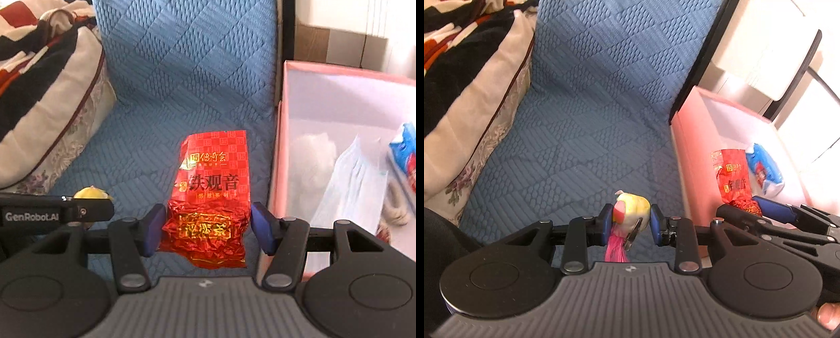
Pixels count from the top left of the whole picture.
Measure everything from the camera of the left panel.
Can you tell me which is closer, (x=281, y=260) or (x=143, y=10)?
(x=281, y=260)

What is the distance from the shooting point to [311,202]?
0.913 feet

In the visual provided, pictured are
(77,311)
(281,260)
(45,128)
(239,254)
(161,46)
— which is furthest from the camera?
(161,46)

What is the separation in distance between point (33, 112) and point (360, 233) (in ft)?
1.53

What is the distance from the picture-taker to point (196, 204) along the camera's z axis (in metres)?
0.14

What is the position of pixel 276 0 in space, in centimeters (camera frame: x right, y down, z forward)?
(10.9, -26.2, 31.5)

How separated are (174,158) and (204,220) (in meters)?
0.31

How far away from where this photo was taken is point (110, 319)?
4.4 cm

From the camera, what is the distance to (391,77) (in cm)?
32.1

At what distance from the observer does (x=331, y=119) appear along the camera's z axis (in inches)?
16.60

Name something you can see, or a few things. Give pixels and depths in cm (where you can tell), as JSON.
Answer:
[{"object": "folded patterned blanket", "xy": [7, 82], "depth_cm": 33.8}, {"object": "plush toy", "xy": [90, 192]}, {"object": "pink box", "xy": [280, 157]}, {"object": "red foil tea packet", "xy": [210, 190], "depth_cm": 14.6}]

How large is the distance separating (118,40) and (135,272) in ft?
1.68

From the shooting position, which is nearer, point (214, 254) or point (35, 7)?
point (214, 254)

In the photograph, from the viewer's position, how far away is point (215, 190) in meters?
0.15

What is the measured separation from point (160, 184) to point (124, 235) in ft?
1.04

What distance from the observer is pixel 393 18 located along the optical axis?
26.9 cm

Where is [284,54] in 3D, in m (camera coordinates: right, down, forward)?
(0.131, -0.191, 0.375)

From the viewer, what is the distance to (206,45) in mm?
412
